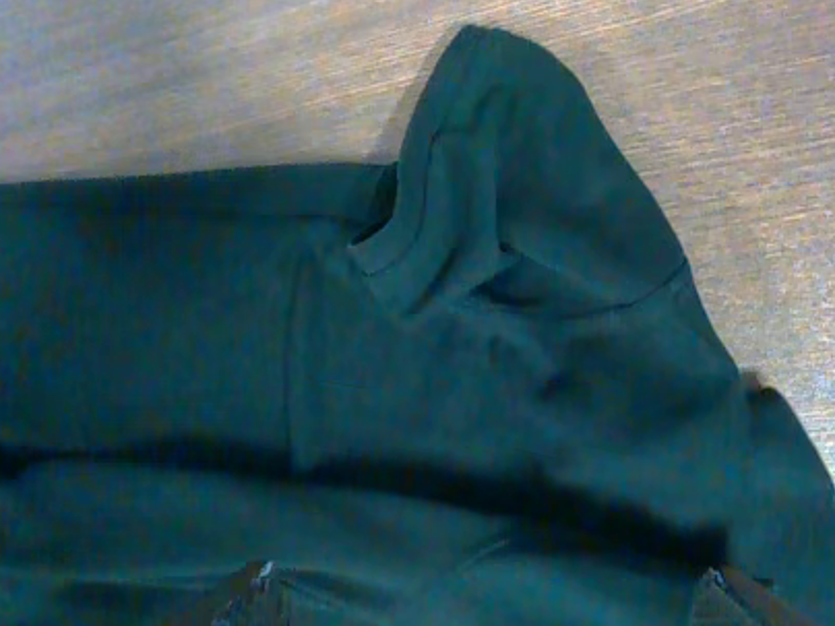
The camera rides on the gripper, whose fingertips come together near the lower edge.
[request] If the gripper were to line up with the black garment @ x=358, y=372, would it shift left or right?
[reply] left
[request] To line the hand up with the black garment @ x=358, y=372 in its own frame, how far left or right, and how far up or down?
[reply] Left by 6.8 centimeters and down by 8.1 centimeters.
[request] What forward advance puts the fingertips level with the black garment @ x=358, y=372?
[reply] Approximately 23.7 centimeters.
